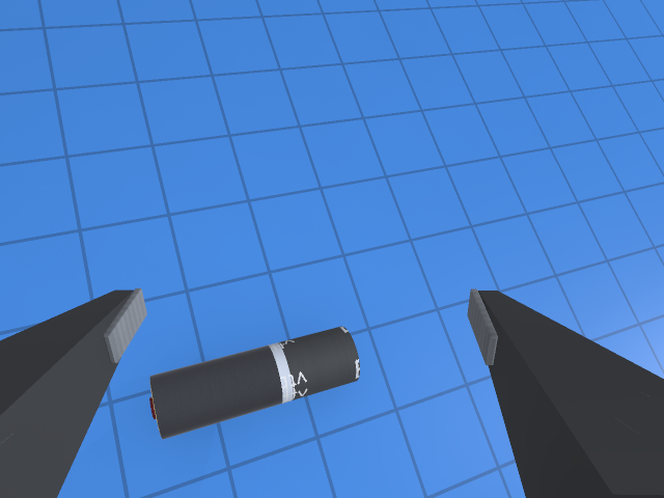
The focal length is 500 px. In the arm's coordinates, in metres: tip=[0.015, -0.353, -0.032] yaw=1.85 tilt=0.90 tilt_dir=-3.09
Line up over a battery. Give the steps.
Battery: pixel (252, 381)
Spot straight below the gripper: (272, 347)
Gap right in the picture ≈ -0.007 m
Gap up in the picture ≈ -0.013 m
Picture right, in the arm's axes = (cos(yaw), sin(yaw)) = (cos(1.85), sin(1.85)) = (-0.276, 0.961)
Picture up, in the arm's axes = (-sin(yaw), cos(yaw)) = (-0.961, -0.276)
Move = gap right · picture right + gap up · picture up = -0.007 · (-0.276, 0.961) + (-0.013) · (-0.961, -0.276) = (0.014, -0.003) m
New position = tip + move = (0.015, -0.353) + (0.014, -0.003) = (0.029, -0.356) m
Length of the move = √(0.014² + (-0.003)²) = 0.014 m
Lined up before moving (within 0.02 m)? 0.014 < 0.02, so yes
